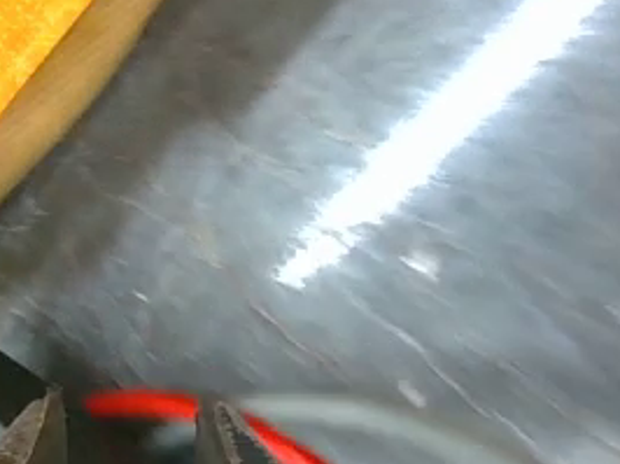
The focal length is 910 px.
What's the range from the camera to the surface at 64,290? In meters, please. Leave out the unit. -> 0.266
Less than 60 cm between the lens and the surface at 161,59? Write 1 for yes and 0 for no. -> 1
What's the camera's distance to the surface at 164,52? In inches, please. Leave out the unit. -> 9.3
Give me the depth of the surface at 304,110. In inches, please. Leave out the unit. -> 8.5
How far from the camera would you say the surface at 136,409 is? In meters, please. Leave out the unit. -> 0.244
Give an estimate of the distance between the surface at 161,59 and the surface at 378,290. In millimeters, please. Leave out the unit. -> 83
